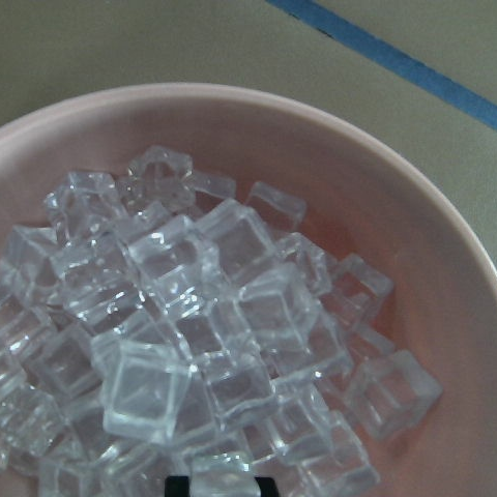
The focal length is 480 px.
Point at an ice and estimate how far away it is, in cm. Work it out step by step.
Position in the image: (390, 392)
Endpoints: (359, 421), (419, 366)
Apparent size = √((419 − 359)² + (421 − 366)²) = 81 px
Actual size ≈ 3.0 cm
Depth = focal length × actual size / apparent size = 480 × 3.0 / 81 = 17.8 cm
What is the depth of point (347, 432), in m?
0.17
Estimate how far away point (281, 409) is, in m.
0.17
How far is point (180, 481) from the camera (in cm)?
14.3
